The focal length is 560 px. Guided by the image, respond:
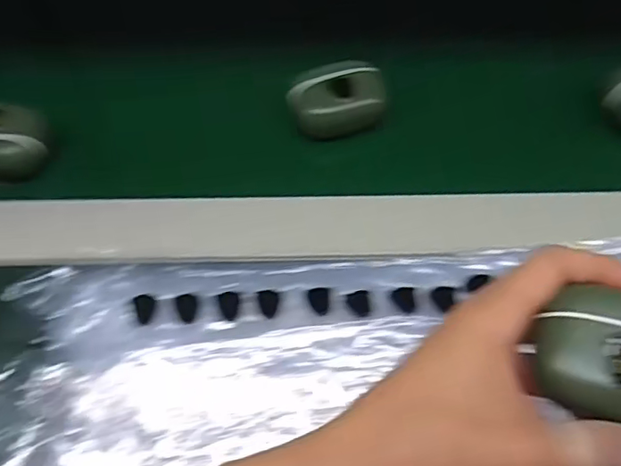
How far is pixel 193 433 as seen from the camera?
25.9cm

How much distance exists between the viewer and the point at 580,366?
19.0 centimetres

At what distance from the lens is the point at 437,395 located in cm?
17.7

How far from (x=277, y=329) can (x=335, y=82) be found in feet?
0.526

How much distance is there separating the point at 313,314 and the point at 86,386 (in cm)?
11.6

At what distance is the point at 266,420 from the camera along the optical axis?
0.866 feet

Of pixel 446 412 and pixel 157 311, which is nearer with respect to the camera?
pixel 446 412

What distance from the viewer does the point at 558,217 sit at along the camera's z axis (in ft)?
1.834

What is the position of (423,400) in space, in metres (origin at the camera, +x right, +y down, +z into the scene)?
(0.036, 0.053, 0.177)

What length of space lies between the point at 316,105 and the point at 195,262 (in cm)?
12.0

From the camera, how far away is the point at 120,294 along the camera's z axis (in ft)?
0.972

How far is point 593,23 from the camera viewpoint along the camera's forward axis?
30.37 inches

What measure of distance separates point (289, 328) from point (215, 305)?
40 millimetres

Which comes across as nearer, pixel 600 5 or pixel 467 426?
pixel 467 426

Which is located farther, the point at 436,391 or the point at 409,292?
the point at 409,292

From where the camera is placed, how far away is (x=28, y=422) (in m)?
0.269

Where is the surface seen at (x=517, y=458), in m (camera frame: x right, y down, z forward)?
(0.061, 0.066, 0.165)

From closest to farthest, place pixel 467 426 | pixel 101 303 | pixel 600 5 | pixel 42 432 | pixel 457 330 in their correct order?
pixel 467 426, pixel 457 330, pixel 42 432, pixel 101 303, pixel 600 5

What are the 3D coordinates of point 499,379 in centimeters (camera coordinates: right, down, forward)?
(6.0, 4.7, 17.9)

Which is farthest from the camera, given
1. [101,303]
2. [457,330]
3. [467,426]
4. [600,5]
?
[600,5]

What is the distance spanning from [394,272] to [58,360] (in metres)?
0.180

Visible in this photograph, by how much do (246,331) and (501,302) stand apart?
0.443 feet

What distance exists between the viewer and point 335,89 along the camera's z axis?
345mm
